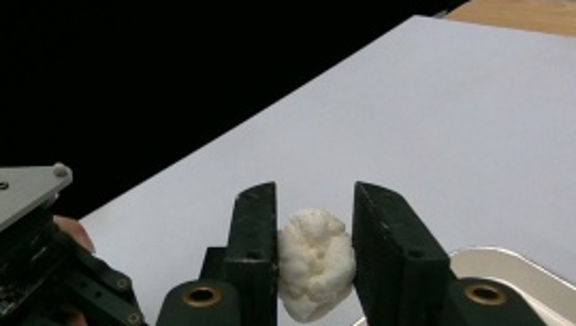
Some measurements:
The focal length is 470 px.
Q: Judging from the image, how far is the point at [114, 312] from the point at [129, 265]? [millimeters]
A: I get 188 mm.
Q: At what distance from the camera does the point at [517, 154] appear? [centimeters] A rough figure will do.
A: 32 cm, roughly.
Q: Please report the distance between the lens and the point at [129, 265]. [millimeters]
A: Somewhere near 398 mm.
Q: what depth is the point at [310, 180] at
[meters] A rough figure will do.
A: Somewhere near 0.40 m.
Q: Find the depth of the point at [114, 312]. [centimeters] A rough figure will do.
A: 22 cm, roughly.
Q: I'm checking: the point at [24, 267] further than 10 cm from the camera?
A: yes
